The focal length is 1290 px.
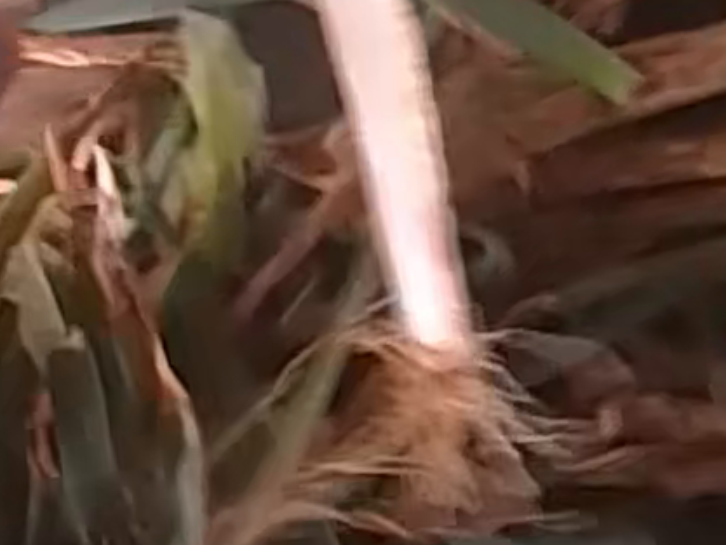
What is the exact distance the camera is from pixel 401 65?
32.5cm

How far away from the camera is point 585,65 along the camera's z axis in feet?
2.214

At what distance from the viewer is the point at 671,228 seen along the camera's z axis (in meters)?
0.693

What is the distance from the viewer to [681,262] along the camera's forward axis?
27.32 inches

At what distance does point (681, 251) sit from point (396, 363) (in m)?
0.344

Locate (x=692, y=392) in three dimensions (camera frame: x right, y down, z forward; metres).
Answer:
(0.169, 0.063, 0.684)

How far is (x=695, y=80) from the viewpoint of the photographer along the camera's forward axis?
67.7cm

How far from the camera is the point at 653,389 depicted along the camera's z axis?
26.50 inches

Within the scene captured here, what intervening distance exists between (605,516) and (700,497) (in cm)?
6.1

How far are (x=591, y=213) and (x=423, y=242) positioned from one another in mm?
343

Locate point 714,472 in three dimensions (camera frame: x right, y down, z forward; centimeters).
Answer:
(18.5, 10.6, 69.9)

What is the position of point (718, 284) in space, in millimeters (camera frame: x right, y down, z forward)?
(184, 7, 697)

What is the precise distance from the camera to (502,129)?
65.3 centimetres

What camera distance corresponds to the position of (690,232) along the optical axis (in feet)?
2.278

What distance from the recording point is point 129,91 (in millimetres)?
774
